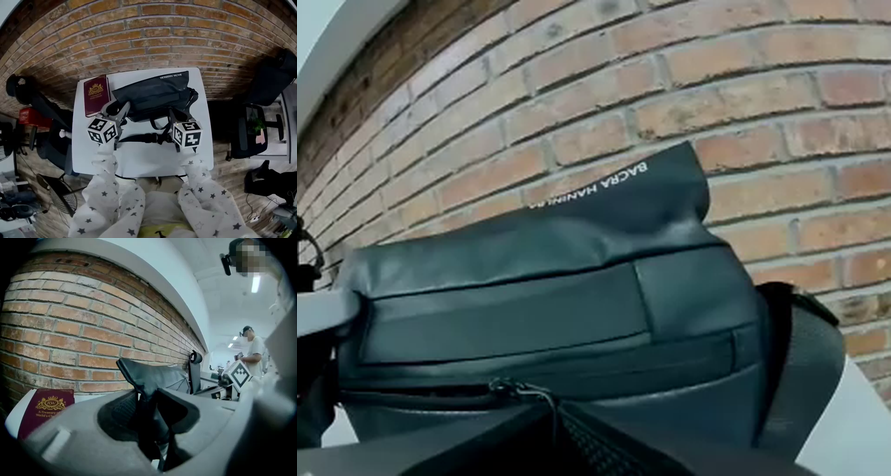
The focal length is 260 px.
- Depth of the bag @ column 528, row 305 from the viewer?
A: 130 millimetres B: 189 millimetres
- A
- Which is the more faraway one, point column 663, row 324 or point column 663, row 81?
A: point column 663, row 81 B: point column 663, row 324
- A
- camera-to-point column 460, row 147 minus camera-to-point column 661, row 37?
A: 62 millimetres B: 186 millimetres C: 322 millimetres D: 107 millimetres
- D
